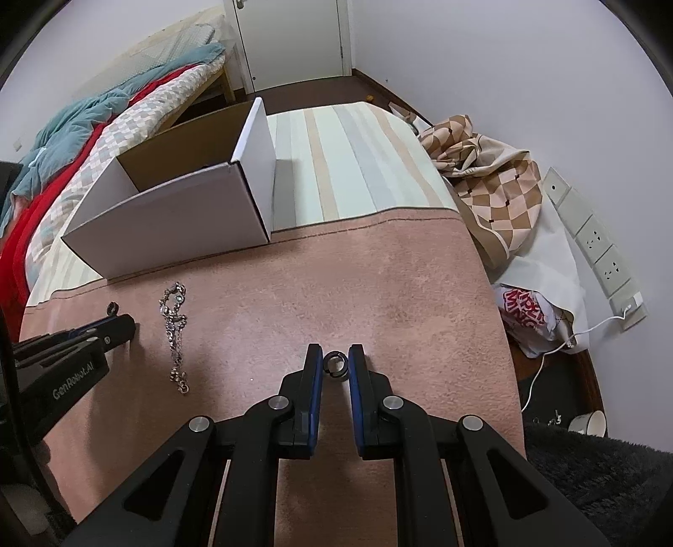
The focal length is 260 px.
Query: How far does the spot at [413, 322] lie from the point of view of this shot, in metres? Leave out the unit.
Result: 0.139
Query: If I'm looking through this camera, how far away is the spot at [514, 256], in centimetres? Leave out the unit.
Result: 47.5
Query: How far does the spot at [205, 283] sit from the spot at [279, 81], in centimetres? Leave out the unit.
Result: 229.3
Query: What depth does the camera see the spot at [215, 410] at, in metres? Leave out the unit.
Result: 0.120
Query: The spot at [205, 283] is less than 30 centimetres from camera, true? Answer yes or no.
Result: Yes
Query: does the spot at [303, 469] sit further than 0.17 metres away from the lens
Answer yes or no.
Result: No
